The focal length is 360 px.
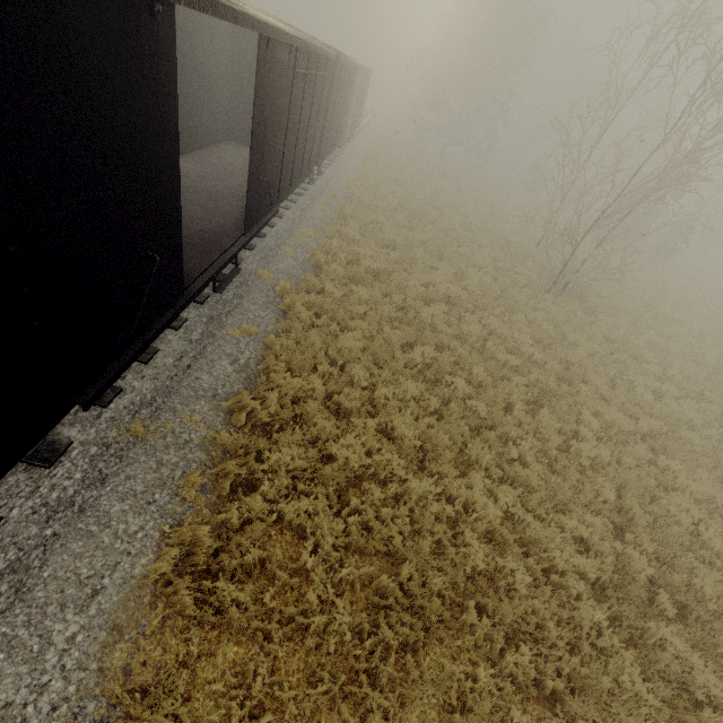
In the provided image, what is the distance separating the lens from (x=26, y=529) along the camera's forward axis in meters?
3.88

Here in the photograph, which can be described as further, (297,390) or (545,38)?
(545,38)

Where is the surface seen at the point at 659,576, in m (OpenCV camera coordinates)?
(5.09, 3.68, 6.18)

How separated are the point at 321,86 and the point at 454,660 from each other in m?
14.4

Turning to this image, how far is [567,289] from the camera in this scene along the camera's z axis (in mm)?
15711

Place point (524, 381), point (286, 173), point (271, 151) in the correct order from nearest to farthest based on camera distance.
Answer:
point (271, 151)
point (524, 381)
point (286, 173)

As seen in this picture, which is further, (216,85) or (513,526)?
(216,85)

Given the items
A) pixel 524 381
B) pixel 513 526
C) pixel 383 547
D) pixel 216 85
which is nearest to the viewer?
pixel 383 547

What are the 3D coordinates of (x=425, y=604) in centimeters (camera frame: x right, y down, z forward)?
(78, 298, 443)

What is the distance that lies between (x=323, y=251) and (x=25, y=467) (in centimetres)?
972

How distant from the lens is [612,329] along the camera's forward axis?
14.1 m

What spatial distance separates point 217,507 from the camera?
507 centimetres

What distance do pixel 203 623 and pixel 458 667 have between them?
3182mm

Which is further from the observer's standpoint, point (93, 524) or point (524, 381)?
point (524, 381)

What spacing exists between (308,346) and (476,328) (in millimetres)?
5138

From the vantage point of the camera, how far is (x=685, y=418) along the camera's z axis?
9.47 meters

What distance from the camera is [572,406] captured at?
874cm

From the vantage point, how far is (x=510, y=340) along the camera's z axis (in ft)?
36.0

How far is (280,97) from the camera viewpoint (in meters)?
7.65

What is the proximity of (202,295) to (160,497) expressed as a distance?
4574 mm

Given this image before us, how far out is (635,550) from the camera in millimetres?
6383

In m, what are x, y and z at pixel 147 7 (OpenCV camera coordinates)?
(-1.93, -3.20, 3.26)
